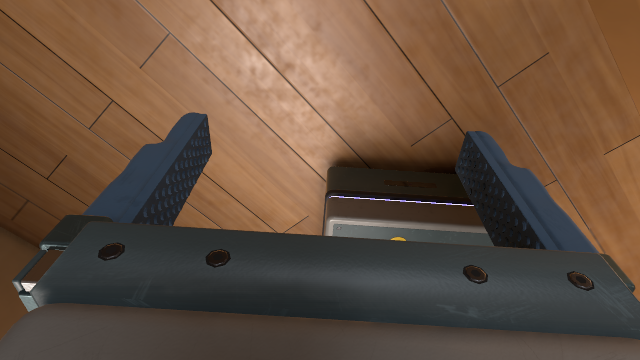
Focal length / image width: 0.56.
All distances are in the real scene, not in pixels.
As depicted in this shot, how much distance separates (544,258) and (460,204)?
0.902 meters

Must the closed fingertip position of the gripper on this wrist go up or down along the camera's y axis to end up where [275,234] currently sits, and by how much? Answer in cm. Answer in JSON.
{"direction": "down", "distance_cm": 2.8}

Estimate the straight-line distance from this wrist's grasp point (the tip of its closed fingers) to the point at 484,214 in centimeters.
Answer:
6.7

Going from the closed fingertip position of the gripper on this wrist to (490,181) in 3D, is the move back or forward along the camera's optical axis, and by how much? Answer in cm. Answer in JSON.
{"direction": "back", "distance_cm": 3.2}

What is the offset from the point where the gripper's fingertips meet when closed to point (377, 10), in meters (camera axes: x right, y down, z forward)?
(0.124, -0.369, 0.671)

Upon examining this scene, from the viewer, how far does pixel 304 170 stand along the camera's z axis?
1083mm

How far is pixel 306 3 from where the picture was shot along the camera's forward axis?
830 mm

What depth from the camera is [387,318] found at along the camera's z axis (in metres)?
0.064

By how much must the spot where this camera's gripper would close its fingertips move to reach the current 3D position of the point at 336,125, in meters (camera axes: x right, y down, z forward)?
(0.038, -0.132, 0.835)

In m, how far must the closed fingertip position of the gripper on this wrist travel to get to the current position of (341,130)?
0.853

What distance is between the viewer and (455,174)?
1.031 metres

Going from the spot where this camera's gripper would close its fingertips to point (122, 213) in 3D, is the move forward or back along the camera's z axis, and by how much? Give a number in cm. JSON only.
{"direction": "back", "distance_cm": 6.3}

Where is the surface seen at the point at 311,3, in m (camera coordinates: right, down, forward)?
(-0.019, -0.400, 0.830)

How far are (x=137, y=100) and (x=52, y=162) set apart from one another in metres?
0.373

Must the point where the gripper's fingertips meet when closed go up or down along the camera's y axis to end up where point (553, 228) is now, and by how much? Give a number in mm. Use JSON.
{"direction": "down", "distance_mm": 31}

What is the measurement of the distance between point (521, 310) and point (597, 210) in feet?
4.416

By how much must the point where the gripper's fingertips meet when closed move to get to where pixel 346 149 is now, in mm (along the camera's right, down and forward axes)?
(68, -70, 876)

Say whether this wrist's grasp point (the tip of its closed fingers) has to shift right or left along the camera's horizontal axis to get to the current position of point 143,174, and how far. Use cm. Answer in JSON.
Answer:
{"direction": "left", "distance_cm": 6.2}

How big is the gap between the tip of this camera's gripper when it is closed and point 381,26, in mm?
781

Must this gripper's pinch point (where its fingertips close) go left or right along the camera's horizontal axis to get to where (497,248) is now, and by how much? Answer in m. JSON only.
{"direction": "right", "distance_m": 0.031}
